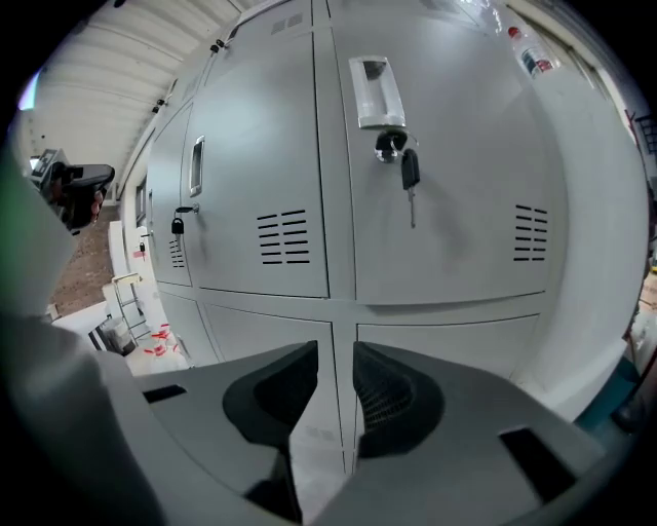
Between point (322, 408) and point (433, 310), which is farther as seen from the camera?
point (322, 408)

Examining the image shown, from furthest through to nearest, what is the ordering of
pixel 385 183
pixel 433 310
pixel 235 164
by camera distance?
pixel 235 164 → pixel 433 310 → pixel 385 183

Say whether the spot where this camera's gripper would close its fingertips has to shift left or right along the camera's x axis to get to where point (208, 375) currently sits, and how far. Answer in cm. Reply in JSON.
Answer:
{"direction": "left", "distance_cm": 4.7}

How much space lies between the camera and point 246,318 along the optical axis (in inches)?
8.72

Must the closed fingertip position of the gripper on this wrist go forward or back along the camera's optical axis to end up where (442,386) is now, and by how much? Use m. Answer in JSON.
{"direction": "back", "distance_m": 0.063}

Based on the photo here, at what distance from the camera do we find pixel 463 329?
0.462ft

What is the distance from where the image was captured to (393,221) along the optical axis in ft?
0.418

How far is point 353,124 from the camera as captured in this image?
11.6 centimetres

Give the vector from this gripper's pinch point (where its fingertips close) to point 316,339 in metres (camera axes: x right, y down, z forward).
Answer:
(-0.014, 0.044, 0.087)

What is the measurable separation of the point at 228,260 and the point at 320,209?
159 mm

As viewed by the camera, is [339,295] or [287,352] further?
[339,295]

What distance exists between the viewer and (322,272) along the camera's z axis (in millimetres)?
172

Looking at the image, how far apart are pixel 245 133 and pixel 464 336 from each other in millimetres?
385

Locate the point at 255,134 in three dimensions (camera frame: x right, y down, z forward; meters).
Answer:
(-0.101, -0.174, 0.154)

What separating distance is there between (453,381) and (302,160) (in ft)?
0.691

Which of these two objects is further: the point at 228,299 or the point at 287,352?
the point at 228,299

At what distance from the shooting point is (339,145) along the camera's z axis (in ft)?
0.446

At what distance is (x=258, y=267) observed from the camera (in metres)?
0.193

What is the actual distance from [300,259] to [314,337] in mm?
105

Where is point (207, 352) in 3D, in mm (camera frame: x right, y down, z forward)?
(-318, 221, 302)

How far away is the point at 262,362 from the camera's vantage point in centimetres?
6.9

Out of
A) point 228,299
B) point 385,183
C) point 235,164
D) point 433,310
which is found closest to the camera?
point 385,183

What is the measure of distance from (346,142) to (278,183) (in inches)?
3.43

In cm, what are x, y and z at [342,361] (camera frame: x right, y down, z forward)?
(1.4, 12.9, 19.3)

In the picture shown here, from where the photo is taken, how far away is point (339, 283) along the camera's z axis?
169 millimetres

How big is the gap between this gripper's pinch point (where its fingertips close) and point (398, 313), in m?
0.095

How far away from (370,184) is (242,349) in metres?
0.328
